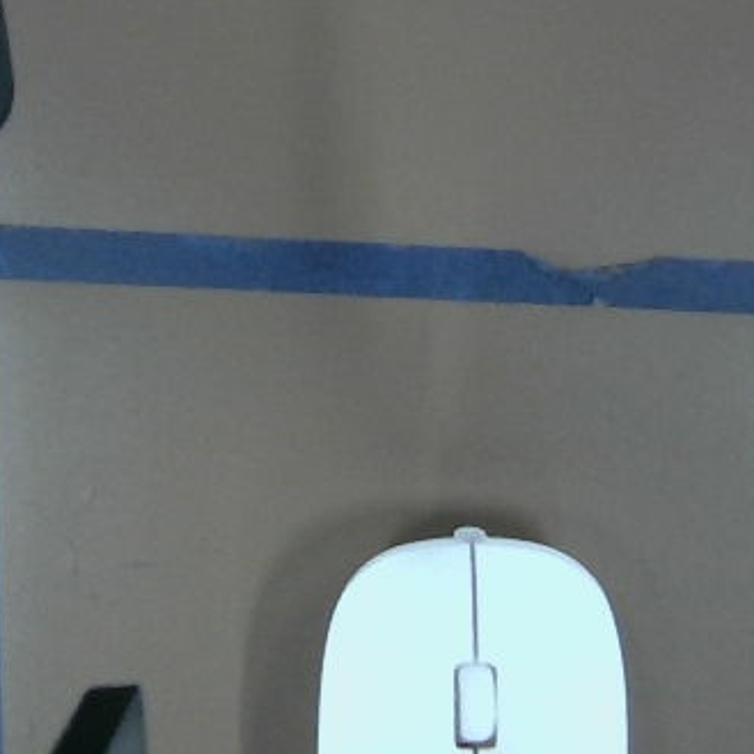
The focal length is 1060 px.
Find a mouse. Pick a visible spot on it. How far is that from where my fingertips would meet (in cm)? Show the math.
Where the fingertips would meet: at (463, 712), depth ~ 16.0 cm
Mouse: at (473, 700), depth ~ 18.9 cm
Forward = object depth - fingertip depth = 18.9 - 16.0 = 2.9 cm
Right of the fingertips ~ 0.4 cm
Down from the fingertips ~ 0.9 cm
Straight-line distance = sqrt(forward**2 + right**2 + down**2) = sqrt(2.9**2 + 0.4**2 + 0.9**2) = 3.1 cm
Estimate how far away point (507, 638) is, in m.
0.191
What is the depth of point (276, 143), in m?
0.187
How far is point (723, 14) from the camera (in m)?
0.183
